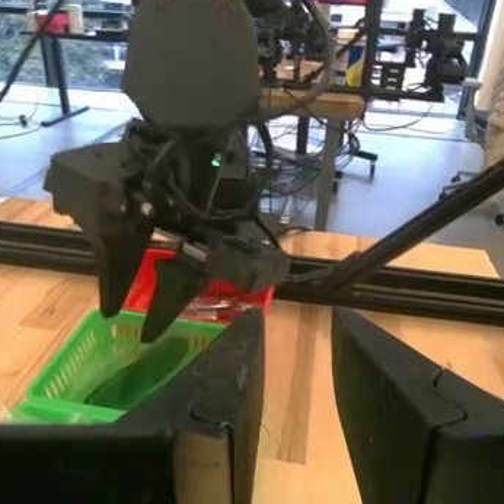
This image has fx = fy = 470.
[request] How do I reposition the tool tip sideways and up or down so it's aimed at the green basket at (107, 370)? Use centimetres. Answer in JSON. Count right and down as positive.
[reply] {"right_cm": -15.1, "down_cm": 19.6}
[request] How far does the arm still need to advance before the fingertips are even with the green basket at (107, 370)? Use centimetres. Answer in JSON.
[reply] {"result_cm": 26.6}
